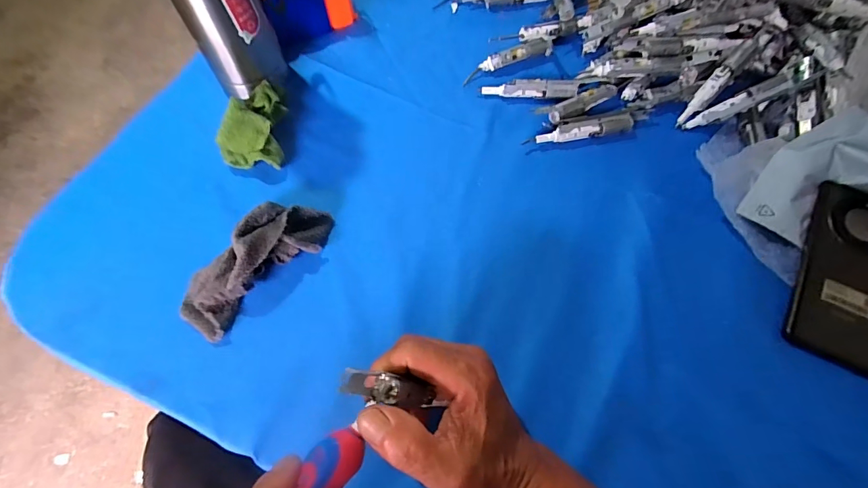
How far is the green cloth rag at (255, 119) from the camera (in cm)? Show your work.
Edges: (267, 80), (267, 164)
True size ≈ 8.8 cm
Size in pixels = 164 − 80 = 84 px
Focal length ≈ 420 px
Distance = focal length × true size ÷ size in pixels = 420 × 8.8 ÷ 84 = 44.0 cm
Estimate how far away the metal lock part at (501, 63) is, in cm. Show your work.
Edges: (467, 77), (553, 47)
True size ≈ 10.8 cm
Size in pixels = √((553 − 467)² + (77 − 47)²) = 91 px
Distance = focal length × true size ÷ size in pixels = 420 × 10.8 ÷ 91 = 49.8 cm
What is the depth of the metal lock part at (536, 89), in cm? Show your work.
Edges: (479, 89), (578, 88)
True size ≈ 11.1 cm
Size in pixels = √((578 − 479)² + (89 − 88)²) = 99 px
Distance = focal length × true size ÷ size in pixels = 420 × 11.1 ÷ 99 = 47.1 cm
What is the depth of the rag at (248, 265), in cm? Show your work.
Edges: (191, 326), (320, 210)
True size ≈ 15.4 cm
Size in pixels = √((320 − 191)² + (326 − 210)²) = 173 px
Distance = focal length × true size ÷ size in pixels = 420 × 15.4 ÷ 173 = 37.4 cm
